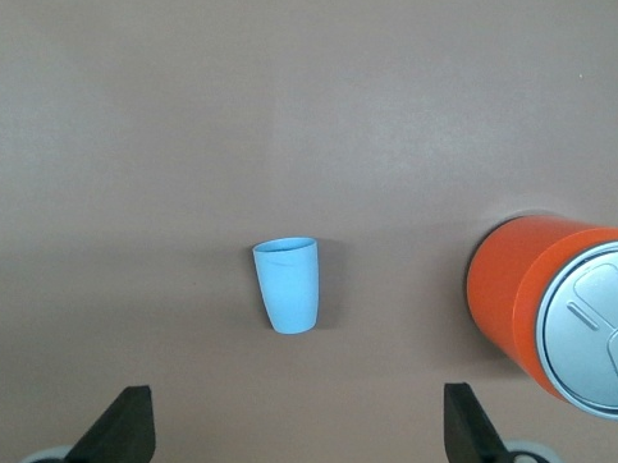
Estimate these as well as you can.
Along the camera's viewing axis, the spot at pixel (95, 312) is 26 inches out.
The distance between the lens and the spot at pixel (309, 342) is 26 inches.
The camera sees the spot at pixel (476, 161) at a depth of 24 inches.
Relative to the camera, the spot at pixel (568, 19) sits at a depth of 23 inches.
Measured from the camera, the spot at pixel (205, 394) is 26 inches away.
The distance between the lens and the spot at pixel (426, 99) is 24 inches.
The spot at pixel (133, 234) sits 25 inches from the camera.
